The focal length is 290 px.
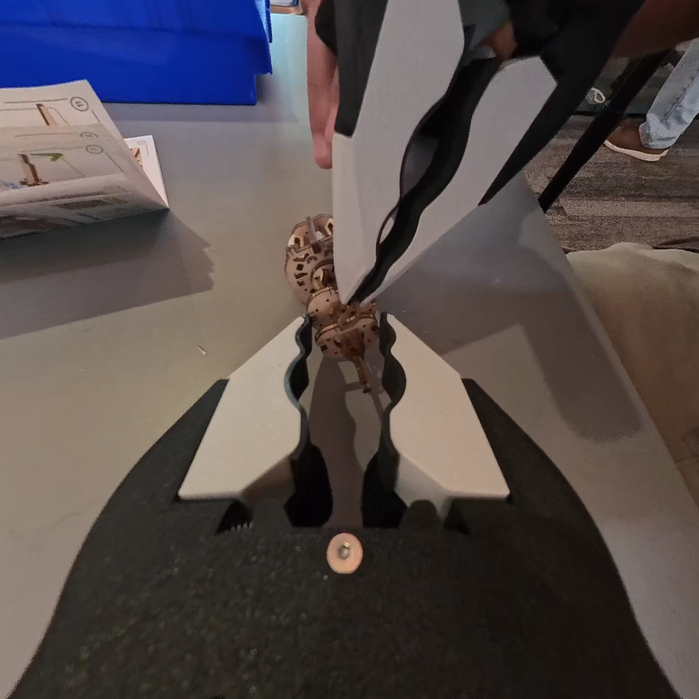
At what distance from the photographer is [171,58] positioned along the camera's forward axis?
0.24 metres

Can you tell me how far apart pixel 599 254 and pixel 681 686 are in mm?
327

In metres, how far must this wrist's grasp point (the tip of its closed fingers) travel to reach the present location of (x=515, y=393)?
0.11

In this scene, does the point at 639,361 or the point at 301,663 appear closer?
the point at 301,663

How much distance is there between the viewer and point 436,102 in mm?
89

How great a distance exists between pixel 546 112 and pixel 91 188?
196 mm

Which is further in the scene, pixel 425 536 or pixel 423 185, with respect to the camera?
pixel 423 185

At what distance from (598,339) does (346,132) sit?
8.30 inches

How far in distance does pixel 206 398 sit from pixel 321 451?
8.3 cm

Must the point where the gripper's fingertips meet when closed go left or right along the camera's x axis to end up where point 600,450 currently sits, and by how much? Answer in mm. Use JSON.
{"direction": "right", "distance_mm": 142}

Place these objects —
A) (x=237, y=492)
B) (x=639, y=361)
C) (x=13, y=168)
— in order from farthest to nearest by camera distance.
(x=639, y=361) > (x=13, y=168) > (x=237, y=492)

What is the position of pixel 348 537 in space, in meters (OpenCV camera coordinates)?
(0.000, 0.033, 0.052)

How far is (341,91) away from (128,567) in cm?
12.2

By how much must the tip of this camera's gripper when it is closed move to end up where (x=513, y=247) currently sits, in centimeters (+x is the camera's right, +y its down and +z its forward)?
(12.9, -6.6, 7.8)

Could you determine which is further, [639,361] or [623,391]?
[639,361]

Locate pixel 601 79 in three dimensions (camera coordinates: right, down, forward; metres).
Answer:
(1.509, -1.614, 1.753)

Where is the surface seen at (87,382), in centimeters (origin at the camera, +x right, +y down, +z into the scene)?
(-14.3, 1.8, 16.0)

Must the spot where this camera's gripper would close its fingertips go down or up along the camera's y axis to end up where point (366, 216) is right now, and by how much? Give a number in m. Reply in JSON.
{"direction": "up", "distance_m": 0.033}

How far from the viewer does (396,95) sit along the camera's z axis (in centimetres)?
8.5

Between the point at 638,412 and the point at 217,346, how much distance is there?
257 mm

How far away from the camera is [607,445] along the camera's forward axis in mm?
168

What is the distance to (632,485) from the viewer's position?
16.0 centimetres

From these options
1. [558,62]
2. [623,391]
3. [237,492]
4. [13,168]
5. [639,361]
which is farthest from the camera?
[639,361]

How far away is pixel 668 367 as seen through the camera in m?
0.25

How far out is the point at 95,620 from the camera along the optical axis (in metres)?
0.04

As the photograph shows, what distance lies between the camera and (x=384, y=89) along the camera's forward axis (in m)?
0.08

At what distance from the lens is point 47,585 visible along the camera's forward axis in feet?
0.40
